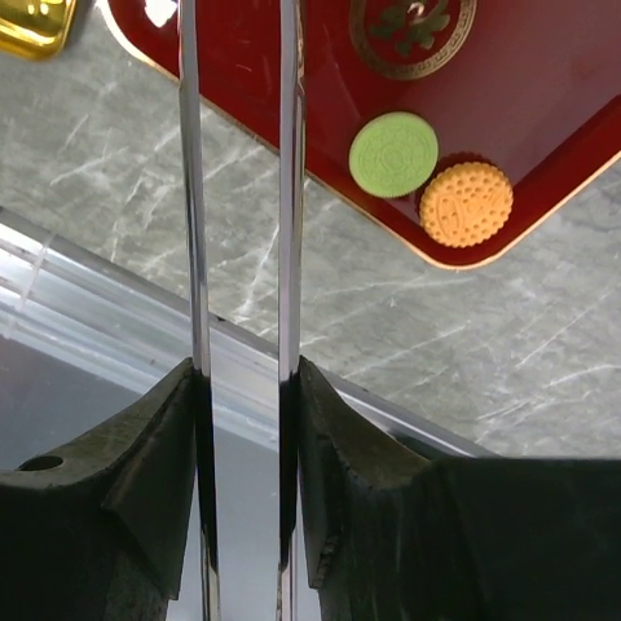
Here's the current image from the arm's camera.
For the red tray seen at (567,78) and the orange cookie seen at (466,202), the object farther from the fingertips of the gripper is the red tray.
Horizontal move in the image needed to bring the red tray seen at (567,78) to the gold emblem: left.
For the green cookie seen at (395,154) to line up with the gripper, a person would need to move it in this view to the left.
